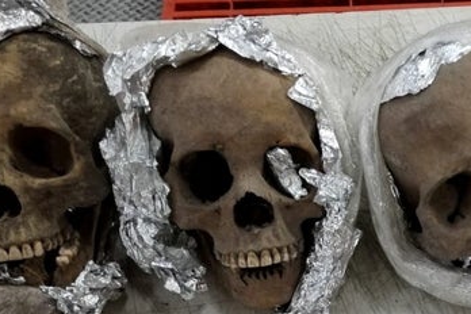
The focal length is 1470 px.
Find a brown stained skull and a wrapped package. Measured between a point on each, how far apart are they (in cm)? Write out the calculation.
Brown stained skull: pixel (236, 172), depth ≈ 104.9 cm
Wrapped package: pixel (234, 167), depth ≈ 104.8 cm
Gap in the image plane ≈ 0.4 cm
Depth gap = 104.9 - 104.8 = 0.1 cm
Distance = √(gap in the image plane² + depth gap²) = √(0.4² + 0.1²) = 0.4 cm
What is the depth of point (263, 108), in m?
1.04
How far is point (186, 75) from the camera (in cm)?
105.0
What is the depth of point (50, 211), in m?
1.06
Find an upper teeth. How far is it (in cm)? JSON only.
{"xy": [30, 248], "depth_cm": 105.6}
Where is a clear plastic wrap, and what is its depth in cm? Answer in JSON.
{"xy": [386, 192], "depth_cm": 110.0}
